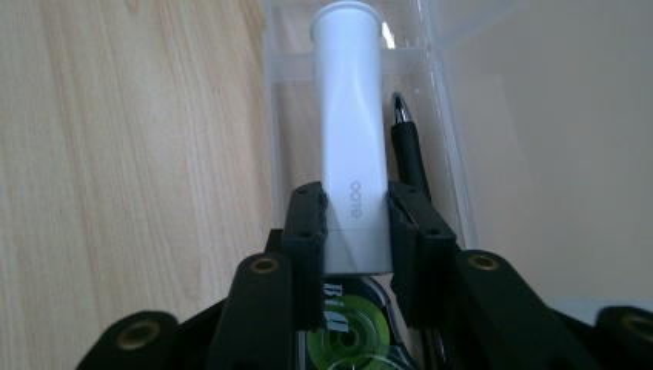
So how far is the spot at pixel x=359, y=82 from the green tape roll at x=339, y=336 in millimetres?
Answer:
Just about 91 mm.
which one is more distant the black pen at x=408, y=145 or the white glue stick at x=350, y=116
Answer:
The black pen, it's more distant.
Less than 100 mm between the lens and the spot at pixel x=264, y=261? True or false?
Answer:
true
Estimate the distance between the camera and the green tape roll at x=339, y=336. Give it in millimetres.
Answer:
Around 123 mm.
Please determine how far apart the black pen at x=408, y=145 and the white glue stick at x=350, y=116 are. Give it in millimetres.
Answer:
49 mm or so.
